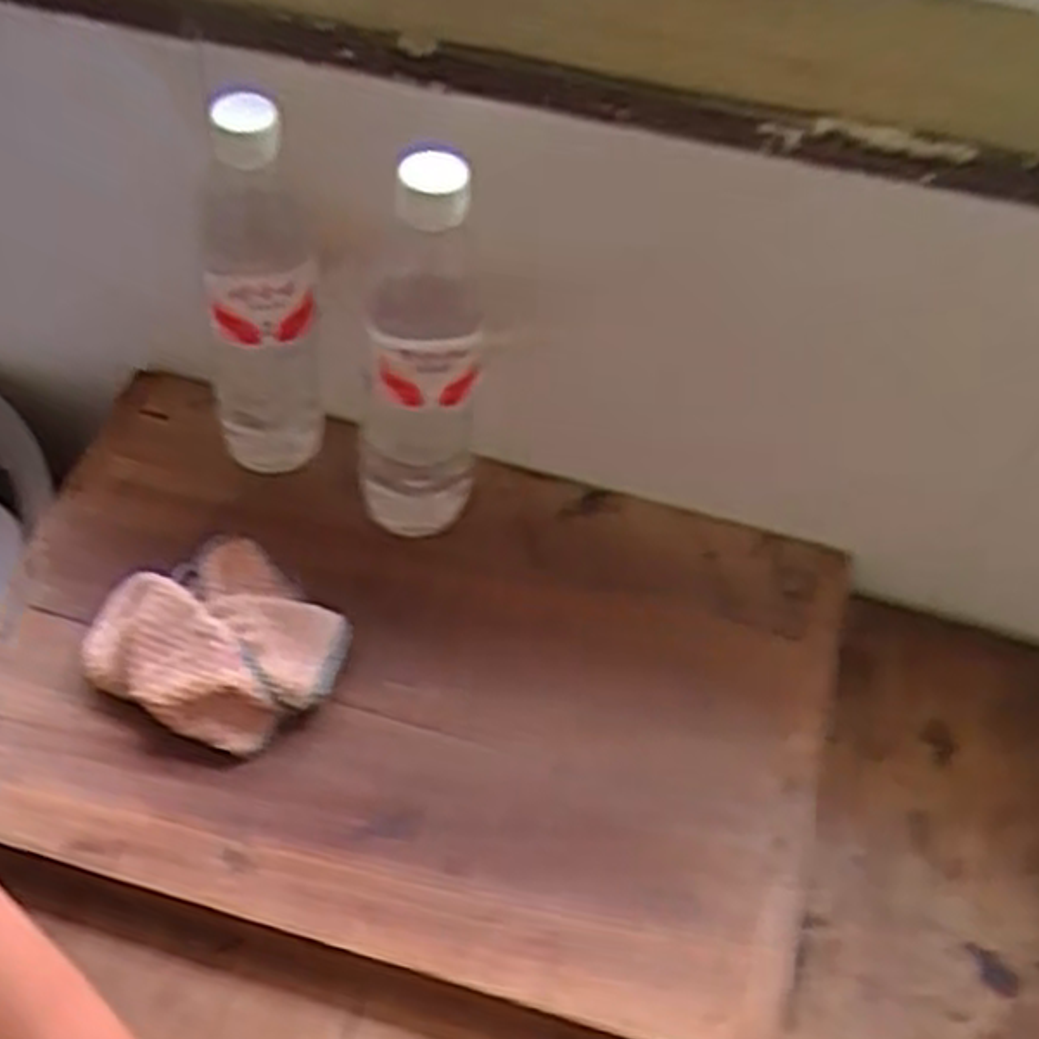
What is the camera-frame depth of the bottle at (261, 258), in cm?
69.9
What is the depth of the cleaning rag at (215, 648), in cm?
69.0
